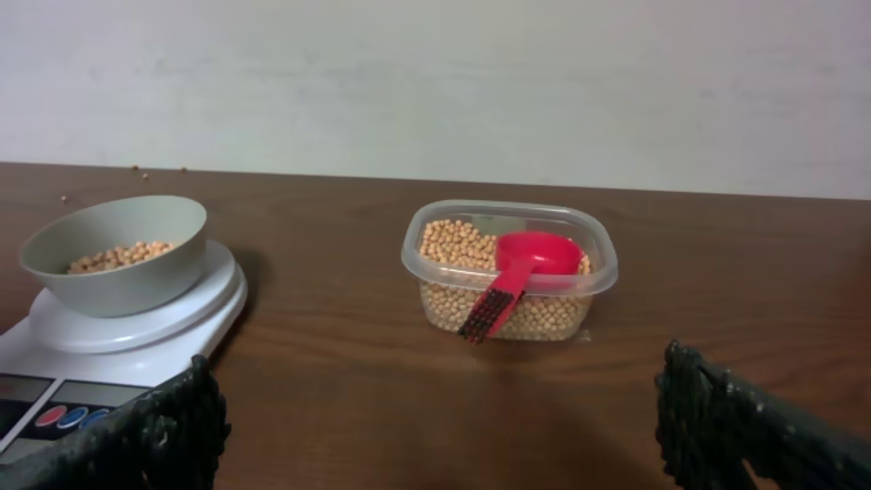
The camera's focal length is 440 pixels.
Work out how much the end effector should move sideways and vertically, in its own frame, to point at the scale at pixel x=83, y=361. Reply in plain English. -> The sideways and vertical offset from the gripper's axis to the scale at pixel x=83, y=361 is 23.5 cm left and 12.4 cm down.
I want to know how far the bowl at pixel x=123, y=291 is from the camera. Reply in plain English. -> The distance between the lens and the bowl at pixel x=123, y=291 is 29.0 cm.
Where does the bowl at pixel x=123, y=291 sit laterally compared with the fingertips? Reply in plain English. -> To line the gripper up with the bowl at pixel x=123, y=291, it needs to move 20.5 cm left.
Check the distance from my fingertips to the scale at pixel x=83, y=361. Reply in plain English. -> The scale is located 31.0 cm from the end effector's fingertips.
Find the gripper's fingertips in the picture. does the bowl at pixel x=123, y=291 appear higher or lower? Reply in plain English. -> In the picture, the bowl at pixel x=123, y=291 appears higher than the gripper's fingertips.
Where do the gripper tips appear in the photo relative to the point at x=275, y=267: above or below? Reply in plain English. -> The gripper tips appear below the point at x=275, y=267 in the photo.
